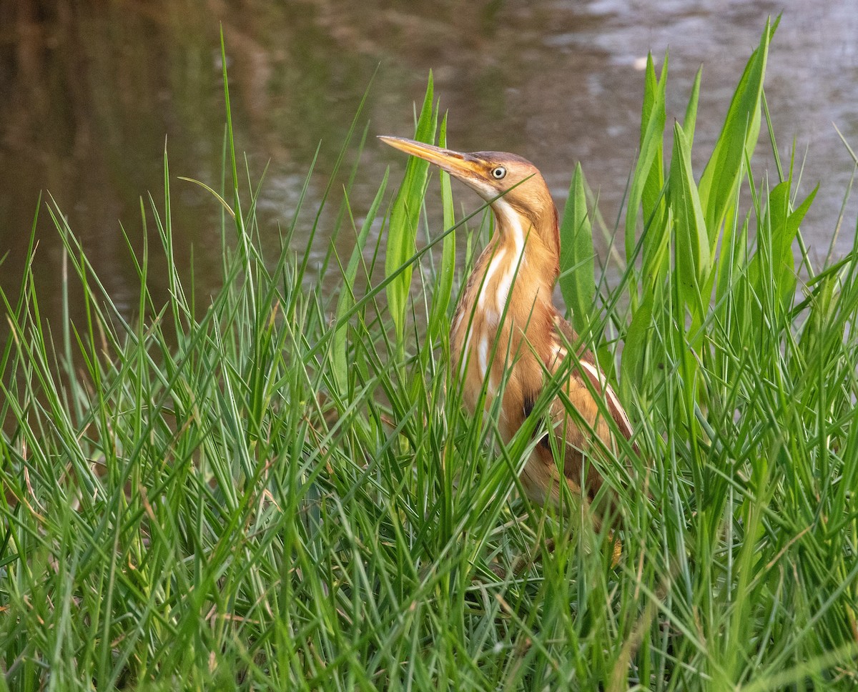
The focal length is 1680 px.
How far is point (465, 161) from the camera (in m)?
0.752
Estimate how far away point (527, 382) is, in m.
0.745
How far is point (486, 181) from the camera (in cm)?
75.9
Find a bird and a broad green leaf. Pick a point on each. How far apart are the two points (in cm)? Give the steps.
Bird: pixel (527, 331), depth: about 74.3 cm
Broad green leaf: pixel (407, 219), depth: about 76.8 cm
Offset in the image plane: about 7.4 cm
Depth offset = 76.8 - 74.3 = 2.5 cm
Total distance = sqrt(offset in the image plane^2 + depth offset^2) = sqrt(7.4^2 + 2.5^2) = 7.8 cm
